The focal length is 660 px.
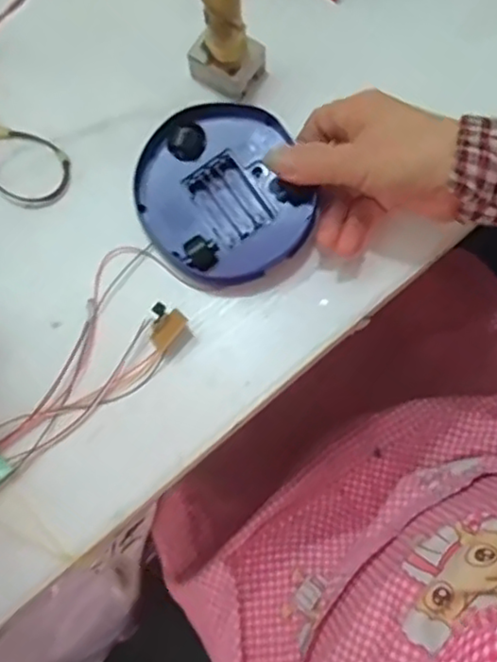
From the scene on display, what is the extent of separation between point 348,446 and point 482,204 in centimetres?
29.8

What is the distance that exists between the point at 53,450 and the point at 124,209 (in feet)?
0.51

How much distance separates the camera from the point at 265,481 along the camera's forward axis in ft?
1.85

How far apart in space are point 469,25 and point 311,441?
1.189 feet

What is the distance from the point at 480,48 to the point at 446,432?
1.040 feet

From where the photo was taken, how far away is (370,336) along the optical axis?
0.59 meters

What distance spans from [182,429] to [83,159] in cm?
18.8

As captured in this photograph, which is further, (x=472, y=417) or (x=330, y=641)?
(x=472, y=417)

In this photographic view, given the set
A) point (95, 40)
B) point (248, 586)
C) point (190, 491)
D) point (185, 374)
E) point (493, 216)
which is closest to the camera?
point (493, 216)

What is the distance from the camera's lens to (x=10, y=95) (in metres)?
0.46

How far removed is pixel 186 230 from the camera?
40.9 cm

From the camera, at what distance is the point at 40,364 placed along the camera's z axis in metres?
0.41

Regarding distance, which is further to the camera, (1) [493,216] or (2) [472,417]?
(2) [472,417]

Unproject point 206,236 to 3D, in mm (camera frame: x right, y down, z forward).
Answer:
(-25, -58, 408)

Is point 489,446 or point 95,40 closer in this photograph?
point 95,40

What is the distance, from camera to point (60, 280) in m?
0.42

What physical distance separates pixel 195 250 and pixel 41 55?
18.4 centimetres

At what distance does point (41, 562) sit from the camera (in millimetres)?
376

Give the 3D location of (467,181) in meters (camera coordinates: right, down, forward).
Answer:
(0.114, -0.078, 0.335)

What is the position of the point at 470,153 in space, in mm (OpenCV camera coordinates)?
(114, -91, 331)

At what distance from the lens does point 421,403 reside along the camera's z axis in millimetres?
585

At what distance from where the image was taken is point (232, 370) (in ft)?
1.35

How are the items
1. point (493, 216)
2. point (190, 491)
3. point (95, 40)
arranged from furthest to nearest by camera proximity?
point (190, 491)
point (95, 40)
point (493, 216)
